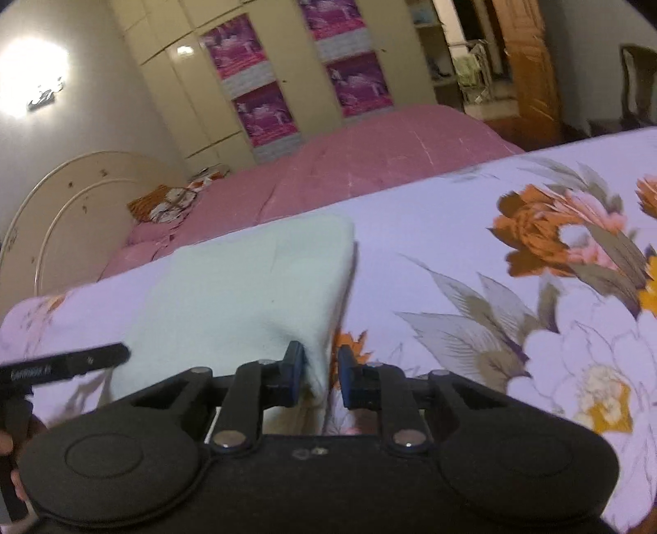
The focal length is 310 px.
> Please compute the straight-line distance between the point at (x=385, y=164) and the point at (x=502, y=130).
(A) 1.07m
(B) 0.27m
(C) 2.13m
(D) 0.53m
C
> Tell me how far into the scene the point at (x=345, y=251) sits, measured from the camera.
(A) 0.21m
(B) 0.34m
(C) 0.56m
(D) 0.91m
A
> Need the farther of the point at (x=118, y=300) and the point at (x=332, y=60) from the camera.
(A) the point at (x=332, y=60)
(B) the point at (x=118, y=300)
A
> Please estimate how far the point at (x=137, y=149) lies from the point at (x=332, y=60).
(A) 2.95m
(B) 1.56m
B
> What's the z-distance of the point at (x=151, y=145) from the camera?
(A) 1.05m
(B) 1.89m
B
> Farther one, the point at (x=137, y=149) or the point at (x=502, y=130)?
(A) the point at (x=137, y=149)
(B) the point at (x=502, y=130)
B
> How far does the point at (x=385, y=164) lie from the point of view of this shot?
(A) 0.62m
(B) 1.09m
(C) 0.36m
B
